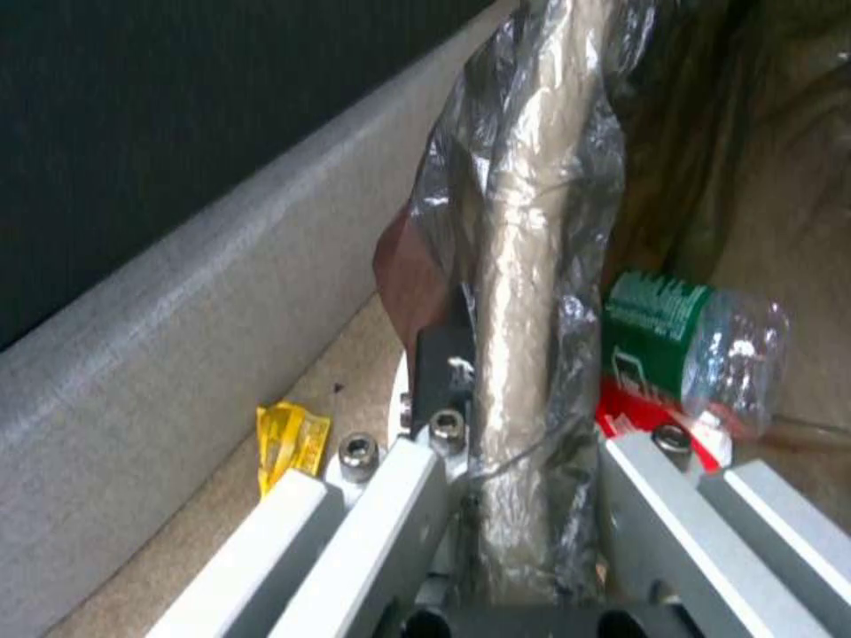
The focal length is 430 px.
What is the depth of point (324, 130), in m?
0.32
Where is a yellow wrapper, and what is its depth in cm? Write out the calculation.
Location: (291, 432)
Endpoints: (259, 450), (323, 447)
Span in pixels = √((323 - 259)² + (450 - 447)²) = 64 px
Real span ≈ 5.9 cm
Depth = focal length · real span / span in pixels = 430 · 5.9 / 64 = 39.6 cm
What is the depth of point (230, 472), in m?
0.42
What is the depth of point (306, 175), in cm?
31.0
